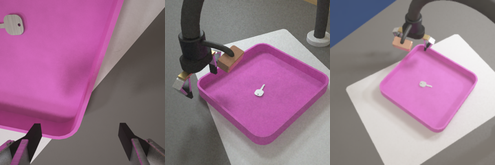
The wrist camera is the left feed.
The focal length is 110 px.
**What is the distance between the camera and the surface at (134,40) in centimetres?**
16.8 cm

**What's the distance from my viewpoint to the surface at (128,102) in centimetres?**
20.4 cm

**Which is the more faraway one, the surface at (95,148) or the surface at (50,129)?**
the surface at (95,148)

